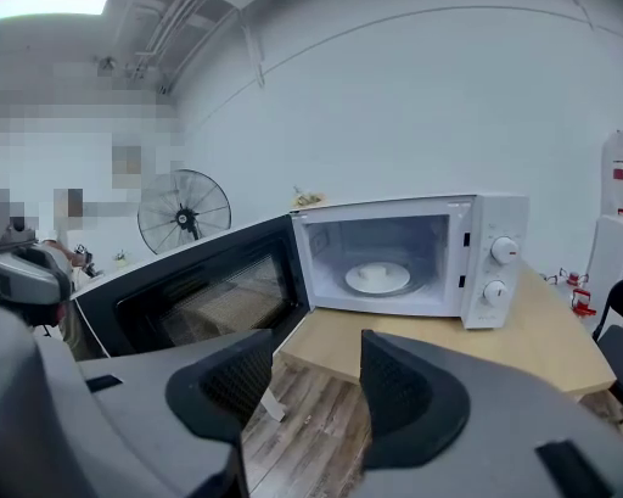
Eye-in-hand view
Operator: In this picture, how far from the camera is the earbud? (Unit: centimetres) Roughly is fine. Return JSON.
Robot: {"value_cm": null}
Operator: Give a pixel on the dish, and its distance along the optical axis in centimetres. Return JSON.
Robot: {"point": [380, 277], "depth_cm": 42}
